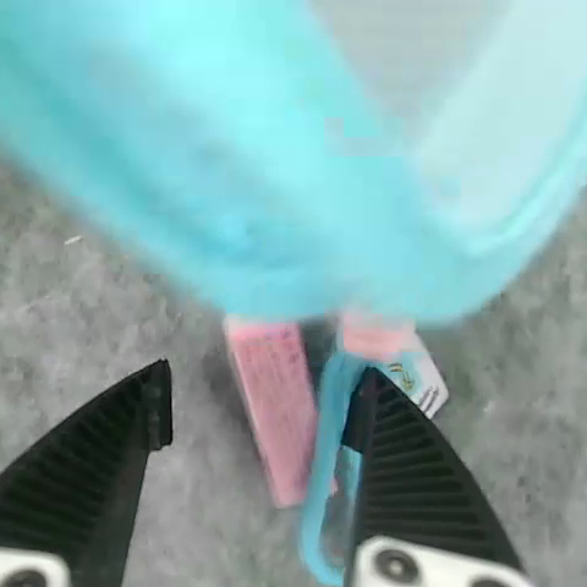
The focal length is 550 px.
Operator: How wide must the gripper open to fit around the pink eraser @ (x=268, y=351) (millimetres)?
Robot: 16mm.
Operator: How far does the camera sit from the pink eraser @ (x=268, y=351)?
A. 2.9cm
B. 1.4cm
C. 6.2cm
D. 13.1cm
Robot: D
